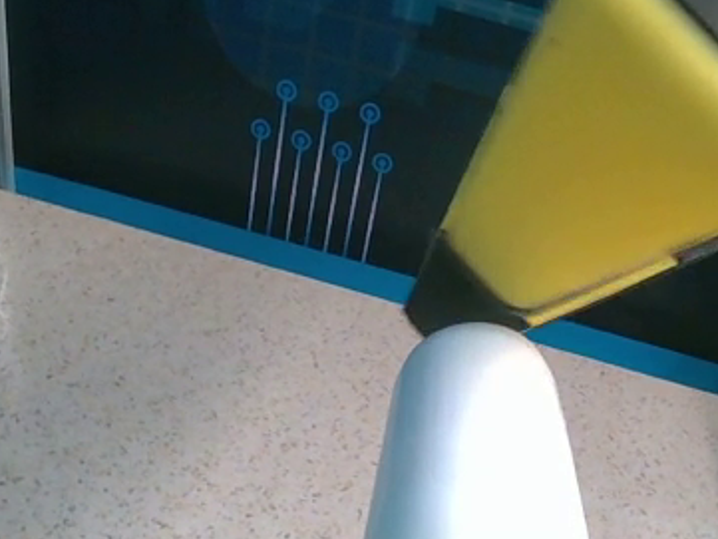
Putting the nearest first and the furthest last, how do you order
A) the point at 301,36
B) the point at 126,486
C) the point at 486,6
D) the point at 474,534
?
the point at 474,534, the point at 126,486, the point at 486,6, the point at 301,36

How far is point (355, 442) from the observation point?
484 mm

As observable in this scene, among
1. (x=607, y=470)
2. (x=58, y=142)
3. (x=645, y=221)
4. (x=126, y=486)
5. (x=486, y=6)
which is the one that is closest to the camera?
(x=645, y=221)

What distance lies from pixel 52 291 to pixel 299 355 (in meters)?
0.18

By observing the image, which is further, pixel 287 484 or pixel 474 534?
pixel 287 484

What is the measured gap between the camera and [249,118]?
0.70 m

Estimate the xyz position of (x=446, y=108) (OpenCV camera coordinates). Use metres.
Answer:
(0.073, -0.132, 0.648)

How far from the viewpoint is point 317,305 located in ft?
2.06

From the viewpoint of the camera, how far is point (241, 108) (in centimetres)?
69.7

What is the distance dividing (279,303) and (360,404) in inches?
5.37

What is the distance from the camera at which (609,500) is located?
1.538 ft

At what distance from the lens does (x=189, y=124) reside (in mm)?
717

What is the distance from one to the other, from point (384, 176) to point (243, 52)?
0.504 feet

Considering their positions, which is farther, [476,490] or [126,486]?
[126,486]

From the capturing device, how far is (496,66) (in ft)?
2.04

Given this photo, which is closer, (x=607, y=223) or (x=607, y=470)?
(x=607, y=223)

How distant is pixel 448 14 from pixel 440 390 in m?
0.58

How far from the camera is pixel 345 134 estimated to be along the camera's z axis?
0.68 meters

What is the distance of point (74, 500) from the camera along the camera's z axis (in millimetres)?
412

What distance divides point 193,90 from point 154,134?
0.195 ft

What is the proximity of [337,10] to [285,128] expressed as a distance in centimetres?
10.9

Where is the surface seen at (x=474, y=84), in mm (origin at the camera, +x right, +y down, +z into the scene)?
(94, -149, 633)

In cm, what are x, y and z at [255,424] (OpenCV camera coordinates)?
(-6.3, 9.6, 48.6)
